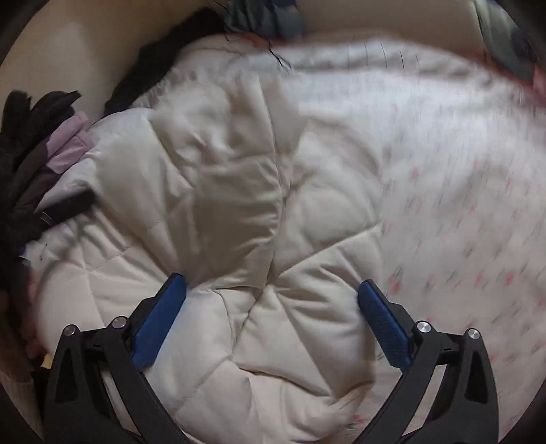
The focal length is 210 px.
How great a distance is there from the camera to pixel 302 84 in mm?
312

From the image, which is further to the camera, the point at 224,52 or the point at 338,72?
the point at 224,52

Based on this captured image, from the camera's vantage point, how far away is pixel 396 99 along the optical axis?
21.8cm

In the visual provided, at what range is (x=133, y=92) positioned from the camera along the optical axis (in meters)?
0.513

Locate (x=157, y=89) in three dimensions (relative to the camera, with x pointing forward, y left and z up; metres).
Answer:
(0.527, 0.390, 0.456)

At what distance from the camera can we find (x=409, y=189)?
135mm

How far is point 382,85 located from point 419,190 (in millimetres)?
242

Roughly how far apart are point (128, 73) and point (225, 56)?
371 mm

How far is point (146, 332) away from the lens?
6.3 centimetres

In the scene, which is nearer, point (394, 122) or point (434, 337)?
point (434, 337)

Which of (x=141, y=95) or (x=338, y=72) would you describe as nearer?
(x=338, y=72)

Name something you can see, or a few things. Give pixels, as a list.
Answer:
- jacket (222,204)

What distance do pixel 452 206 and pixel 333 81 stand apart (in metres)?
0.297

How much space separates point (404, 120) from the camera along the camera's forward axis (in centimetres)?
18.6

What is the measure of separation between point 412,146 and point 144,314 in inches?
9.28

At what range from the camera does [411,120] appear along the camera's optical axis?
184mm

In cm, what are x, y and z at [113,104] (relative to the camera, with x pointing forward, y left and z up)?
(49.0, 56.0, 41.9)

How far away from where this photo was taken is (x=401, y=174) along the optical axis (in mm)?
144
